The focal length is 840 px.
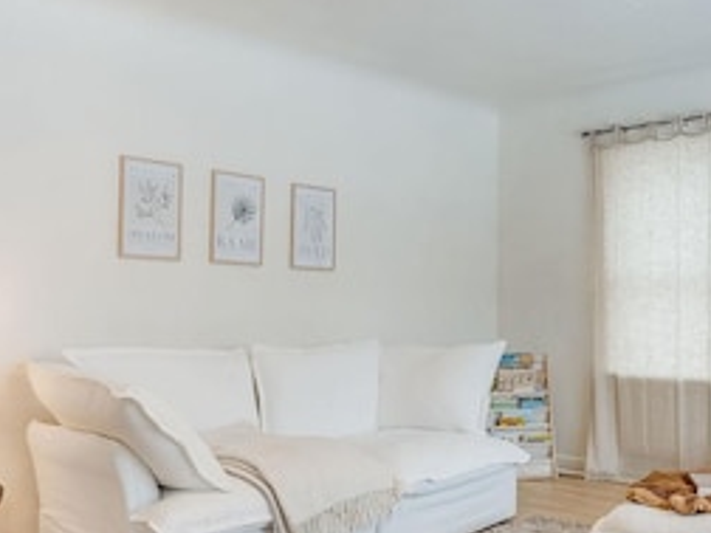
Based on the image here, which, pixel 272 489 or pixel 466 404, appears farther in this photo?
pixel 466 404

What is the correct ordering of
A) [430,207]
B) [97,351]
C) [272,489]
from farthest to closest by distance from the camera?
[430,207] > [97,351] > [272,489]

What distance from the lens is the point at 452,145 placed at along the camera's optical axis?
561 cm

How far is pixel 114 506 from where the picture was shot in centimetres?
303

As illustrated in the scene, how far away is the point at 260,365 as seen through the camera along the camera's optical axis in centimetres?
413

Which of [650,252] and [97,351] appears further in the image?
[650,252]

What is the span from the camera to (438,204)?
551 centimetres

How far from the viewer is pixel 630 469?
4985mm

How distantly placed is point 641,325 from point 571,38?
1774mm

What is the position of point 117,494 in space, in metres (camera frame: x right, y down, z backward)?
(-0.82, 0.81, -3.00)

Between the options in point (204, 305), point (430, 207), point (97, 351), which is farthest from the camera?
point (430, 207)

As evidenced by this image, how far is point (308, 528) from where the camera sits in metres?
3.08

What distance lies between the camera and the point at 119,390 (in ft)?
9.67

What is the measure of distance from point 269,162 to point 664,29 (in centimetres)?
213

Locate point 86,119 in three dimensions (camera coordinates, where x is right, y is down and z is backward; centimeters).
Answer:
(-118, -64, -396)

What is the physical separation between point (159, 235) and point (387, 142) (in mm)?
1667

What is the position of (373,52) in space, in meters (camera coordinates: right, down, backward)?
(0.12, -1.14, -4.63)

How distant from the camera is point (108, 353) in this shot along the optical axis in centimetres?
371

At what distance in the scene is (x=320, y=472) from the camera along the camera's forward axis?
10.5 ft

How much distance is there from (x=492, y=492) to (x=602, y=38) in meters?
2.36

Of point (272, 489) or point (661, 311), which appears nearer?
point (272, 489)

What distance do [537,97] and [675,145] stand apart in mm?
1042

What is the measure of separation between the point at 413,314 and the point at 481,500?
1620mm
